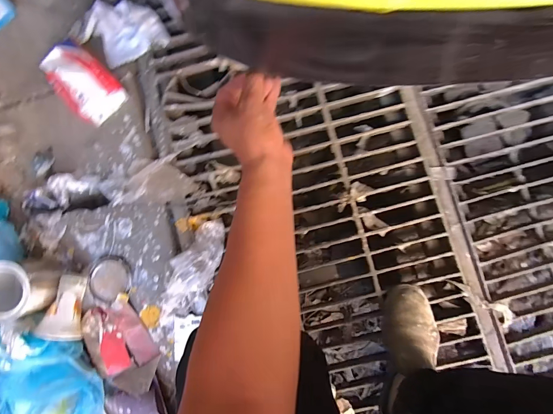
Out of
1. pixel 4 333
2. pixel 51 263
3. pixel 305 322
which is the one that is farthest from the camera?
pixel 305 322

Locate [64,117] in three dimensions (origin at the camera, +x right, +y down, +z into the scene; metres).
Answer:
(-0.497, -0.211, 0.711)

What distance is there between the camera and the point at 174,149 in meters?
0.698

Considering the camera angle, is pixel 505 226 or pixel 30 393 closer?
pixel 30 393

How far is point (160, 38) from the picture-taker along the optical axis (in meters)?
0.734

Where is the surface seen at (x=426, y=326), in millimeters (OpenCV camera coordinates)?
(283, 229, 659)

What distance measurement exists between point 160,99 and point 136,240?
32.9cm

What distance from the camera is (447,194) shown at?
72.7cm

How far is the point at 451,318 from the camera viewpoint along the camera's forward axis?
28.29 inches

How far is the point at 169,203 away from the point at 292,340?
1.602 ft

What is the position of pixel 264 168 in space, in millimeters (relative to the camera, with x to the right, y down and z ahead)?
(-15, -43, 358)

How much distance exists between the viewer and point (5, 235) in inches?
25.33

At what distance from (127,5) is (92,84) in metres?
0.209

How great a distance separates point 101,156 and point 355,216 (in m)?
0.592

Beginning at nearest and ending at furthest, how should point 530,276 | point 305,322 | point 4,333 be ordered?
1. point 4,333
2. point 530,276
3. point 305,322

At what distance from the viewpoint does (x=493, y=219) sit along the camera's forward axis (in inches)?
29.83

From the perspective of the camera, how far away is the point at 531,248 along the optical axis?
0.756m

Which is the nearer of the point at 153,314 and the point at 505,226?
the point at 153,314

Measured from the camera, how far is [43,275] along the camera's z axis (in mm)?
602

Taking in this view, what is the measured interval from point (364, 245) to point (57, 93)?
0.766 m

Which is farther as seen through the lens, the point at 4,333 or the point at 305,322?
the point at 305,322

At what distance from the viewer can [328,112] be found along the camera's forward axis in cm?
74.2

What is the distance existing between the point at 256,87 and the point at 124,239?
1.628 feet
